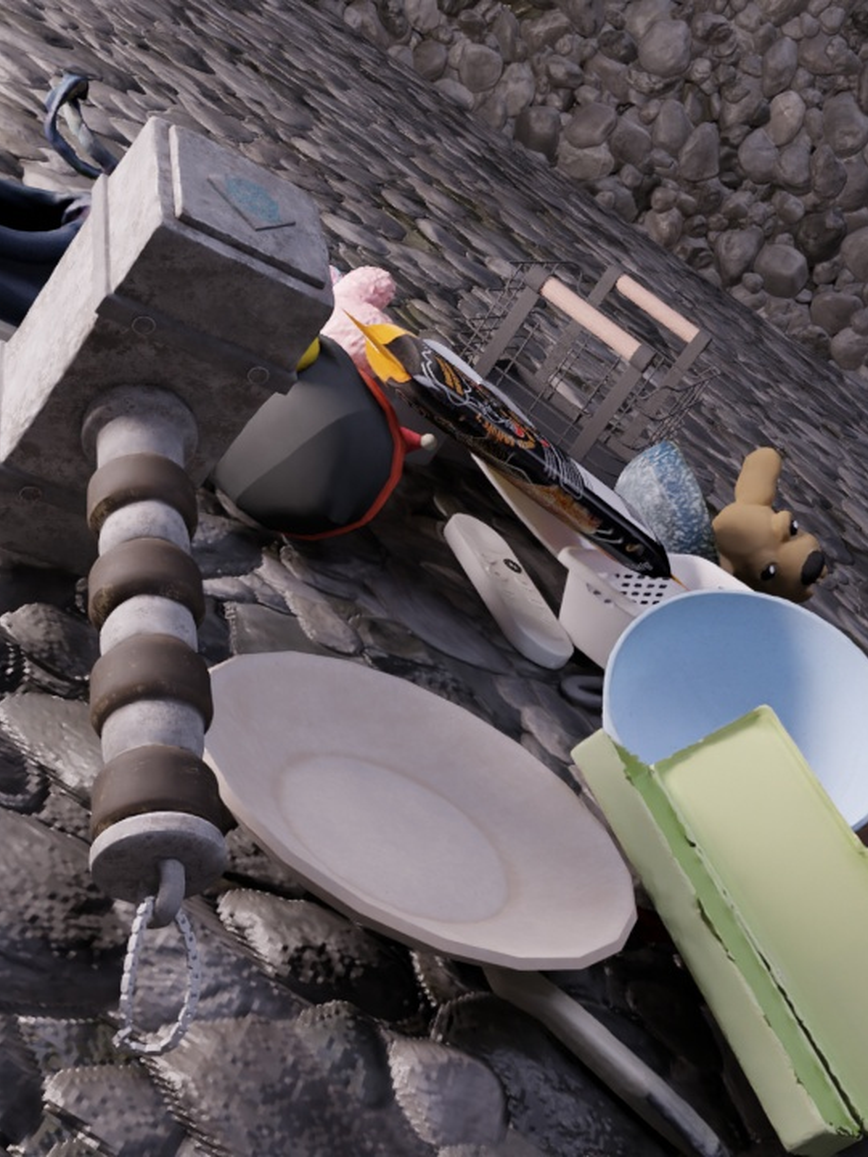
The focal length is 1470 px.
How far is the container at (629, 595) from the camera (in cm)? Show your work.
Edge pixels: (577, 650), (733, 576)
Real size ≈ 10.2 cm
Size in the image = sqrt((733 - 577)^2 + (650 - 576)^2) = 173 px
Depth = focal length * real size / size in the image = 1470 * 10.2 / 173 = 86.7 cm
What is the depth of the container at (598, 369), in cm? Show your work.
Edge pixels: (517, 263), (683, 419)
Real size ≈ 18.1 cm
Size in the image = sqrt((683 - 517)^2 + (419 - 263)^2) = 228 px
Depth = focal length * real size / size in the image = 1470 * 18.1 / 228 = 116.7 cm
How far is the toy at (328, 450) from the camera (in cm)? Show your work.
Edge pixels: (373, 378), (254, 524)
Real size ≈ 9.8 cm
Size in the image = sqrt((373 - 254)^2 + (524 - 378)^2) = 188 px
Depth = focal length * real size / size in the image = 1470 * 9.8 / 188 = 76.6 cm
